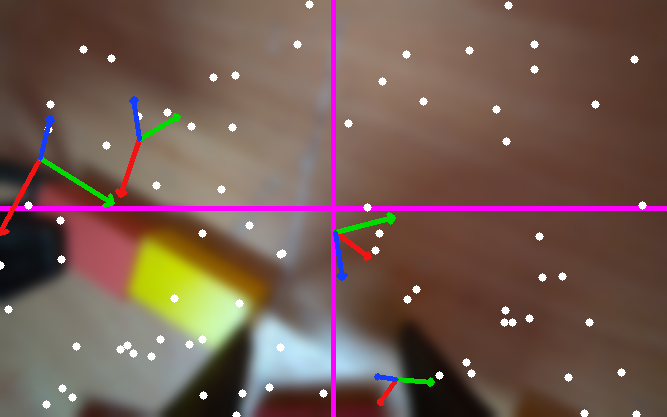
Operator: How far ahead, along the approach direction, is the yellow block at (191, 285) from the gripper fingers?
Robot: Approximately 0.013 m.
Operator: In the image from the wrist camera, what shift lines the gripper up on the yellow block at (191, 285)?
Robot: Translate 0.060 m left and 0.013 m up.
